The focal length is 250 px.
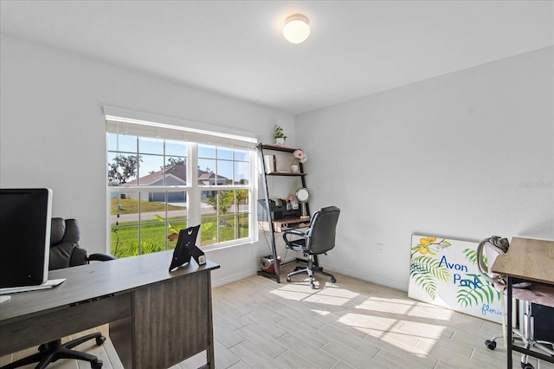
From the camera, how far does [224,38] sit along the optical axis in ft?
6.86

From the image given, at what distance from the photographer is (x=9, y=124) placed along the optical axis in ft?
6.69

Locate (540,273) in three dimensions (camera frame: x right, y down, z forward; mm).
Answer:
(1603, 540, 1525)

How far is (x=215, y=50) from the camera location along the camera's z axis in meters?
2.27

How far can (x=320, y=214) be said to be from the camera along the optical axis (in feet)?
10.2

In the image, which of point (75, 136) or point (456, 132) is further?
point (456, 132)

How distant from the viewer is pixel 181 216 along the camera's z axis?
310cm

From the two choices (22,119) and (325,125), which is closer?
(22,119)

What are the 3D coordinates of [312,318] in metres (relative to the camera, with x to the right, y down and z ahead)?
(0.36, 1.33, 2.49)

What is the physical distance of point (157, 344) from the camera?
1.49m

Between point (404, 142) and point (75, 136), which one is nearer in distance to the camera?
point (75, 136)

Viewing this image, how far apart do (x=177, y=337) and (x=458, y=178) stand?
3.04m

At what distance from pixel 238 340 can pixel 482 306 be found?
2.41 m

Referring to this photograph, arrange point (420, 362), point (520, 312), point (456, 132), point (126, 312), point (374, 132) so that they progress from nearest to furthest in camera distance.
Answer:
point (126, 312), point (420, 362), point (520, 312), point (456, 132), point (374, 132)

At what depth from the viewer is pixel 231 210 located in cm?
362

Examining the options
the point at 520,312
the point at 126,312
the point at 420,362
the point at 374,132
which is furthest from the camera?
the point at 374,132

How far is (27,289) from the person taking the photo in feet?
4.17

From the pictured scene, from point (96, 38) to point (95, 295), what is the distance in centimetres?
204

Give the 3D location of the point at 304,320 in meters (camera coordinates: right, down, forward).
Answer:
(0.27, 1.33, 2.46)

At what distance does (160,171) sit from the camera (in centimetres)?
296

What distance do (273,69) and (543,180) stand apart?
2.76 m

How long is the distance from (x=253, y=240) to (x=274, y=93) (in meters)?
2.14

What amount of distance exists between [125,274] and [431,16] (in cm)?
276
